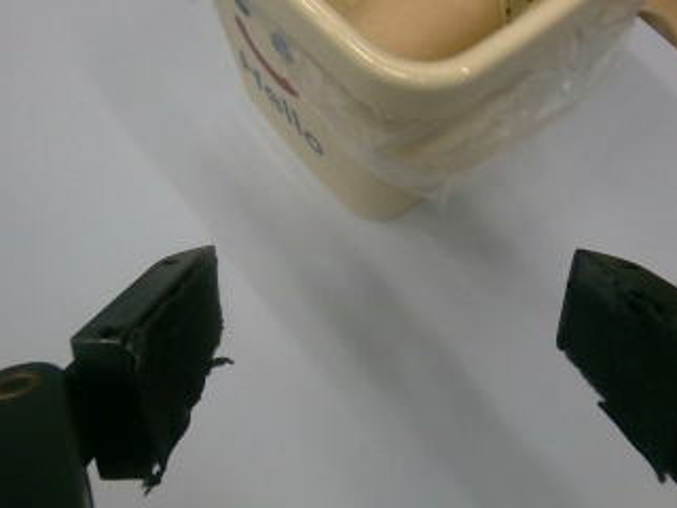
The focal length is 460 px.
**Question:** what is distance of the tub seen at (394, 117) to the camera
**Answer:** The tub seen at (394, 117) sits about 14.5 cm away.

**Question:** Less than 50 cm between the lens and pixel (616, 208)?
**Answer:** Yes.

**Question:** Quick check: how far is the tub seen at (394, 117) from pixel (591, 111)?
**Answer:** 21.4 cm or so.

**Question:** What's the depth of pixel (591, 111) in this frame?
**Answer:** 29.3 cm.

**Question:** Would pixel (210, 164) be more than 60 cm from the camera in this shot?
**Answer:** No.

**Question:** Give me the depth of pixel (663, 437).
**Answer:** Pixel (663, 437) sits about 6.9 cm away.

